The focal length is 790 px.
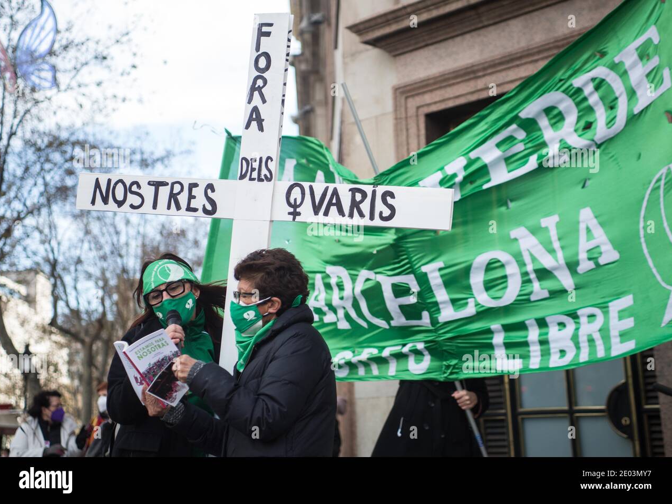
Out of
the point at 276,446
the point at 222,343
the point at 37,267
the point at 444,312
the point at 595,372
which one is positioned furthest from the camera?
the point at 37,267

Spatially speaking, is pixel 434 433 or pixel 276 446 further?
pixel 434 433

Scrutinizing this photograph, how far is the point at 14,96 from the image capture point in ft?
46.6

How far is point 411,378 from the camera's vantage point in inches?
215

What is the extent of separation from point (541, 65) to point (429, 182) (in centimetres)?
285

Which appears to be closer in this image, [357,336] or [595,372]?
[357,336]

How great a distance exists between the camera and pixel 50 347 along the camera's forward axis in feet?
143

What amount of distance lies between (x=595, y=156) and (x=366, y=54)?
5087 millimetres

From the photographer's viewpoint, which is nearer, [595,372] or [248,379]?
[248,379]

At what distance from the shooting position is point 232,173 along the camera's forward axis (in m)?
6.07

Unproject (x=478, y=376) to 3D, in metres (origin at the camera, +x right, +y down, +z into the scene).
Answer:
(0.92, 0.80, 5.09)

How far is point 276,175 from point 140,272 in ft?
2.79

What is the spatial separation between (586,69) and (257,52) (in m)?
2.17

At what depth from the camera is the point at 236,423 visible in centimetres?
309

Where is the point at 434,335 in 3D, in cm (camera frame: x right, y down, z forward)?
(67, 57, 545)

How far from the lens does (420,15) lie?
8.68 m

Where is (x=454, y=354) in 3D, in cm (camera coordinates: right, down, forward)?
(79, 69, 531)

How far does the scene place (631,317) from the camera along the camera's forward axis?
4564 millimetres

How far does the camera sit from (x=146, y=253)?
24650 mm

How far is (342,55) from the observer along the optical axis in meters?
9.92

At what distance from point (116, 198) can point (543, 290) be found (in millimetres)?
2685

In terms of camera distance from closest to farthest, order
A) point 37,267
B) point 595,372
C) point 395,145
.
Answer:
point 595,372
point 395,145
point 37,267

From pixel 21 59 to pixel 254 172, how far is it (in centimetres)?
755
